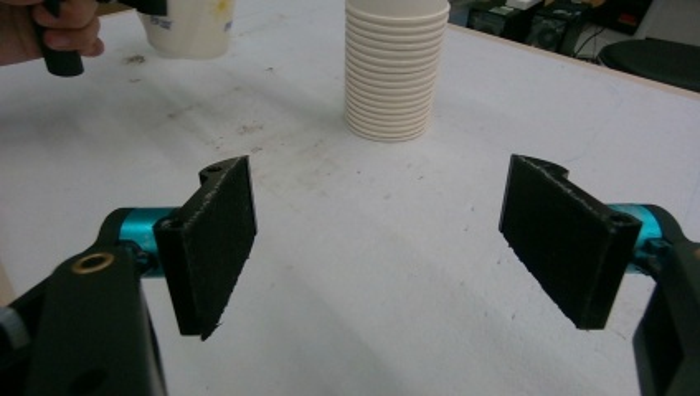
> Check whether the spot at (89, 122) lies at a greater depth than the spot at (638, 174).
Yes.
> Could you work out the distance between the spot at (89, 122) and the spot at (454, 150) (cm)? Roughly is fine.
Roughly 31 cm.
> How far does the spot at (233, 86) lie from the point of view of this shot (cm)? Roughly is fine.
Roughly 35 cm.
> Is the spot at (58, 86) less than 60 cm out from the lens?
Yes.
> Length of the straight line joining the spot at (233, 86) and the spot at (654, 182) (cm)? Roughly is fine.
Roughly 36 cm.
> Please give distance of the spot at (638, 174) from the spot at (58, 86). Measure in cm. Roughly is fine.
Roughly 51 cm.
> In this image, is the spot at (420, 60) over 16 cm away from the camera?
Yes.
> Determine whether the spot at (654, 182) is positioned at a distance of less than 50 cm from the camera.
Yes.
